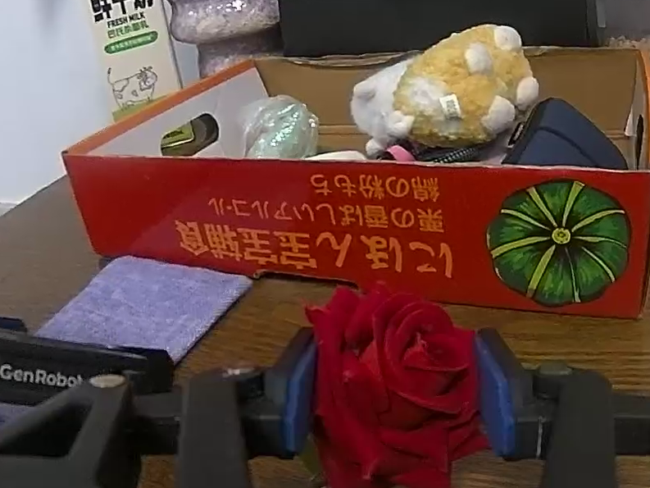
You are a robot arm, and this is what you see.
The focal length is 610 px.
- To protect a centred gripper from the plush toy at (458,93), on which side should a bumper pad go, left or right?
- right
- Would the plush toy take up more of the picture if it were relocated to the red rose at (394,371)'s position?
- yes
